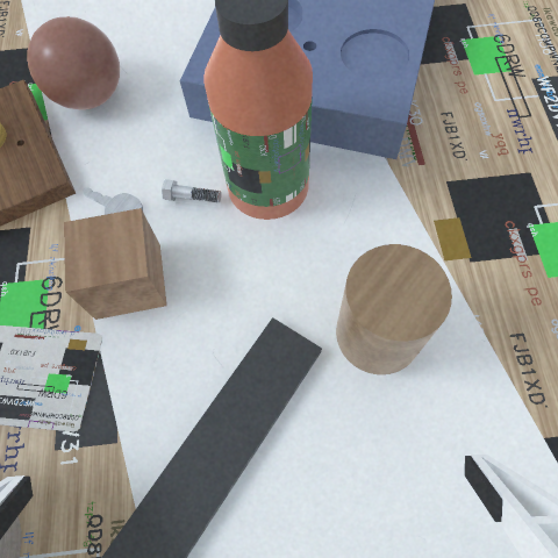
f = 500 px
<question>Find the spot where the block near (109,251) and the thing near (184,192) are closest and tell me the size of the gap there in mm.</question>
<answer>28</answer>
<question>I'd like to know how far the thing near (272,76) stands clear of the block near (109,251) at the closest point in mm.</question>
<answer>52</answer>
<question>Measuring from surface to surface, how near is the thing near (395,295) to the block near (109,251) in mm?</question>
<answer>98</answer>
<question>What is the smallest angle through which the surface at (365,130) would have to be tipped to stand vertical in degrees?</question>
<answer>0</answer>
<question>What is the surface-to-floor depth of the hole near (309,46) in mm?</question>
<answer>6</answer>
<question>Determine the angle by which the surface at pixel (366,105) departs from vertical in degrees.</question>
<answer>90</answer>
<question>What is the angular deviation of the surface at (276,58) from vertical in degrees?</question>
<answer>27</answer>
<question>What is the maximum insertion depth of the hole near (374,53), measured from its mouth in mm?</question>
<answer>3</answer>
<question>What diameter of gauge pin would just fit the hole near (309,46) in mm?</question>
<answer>9</answer>
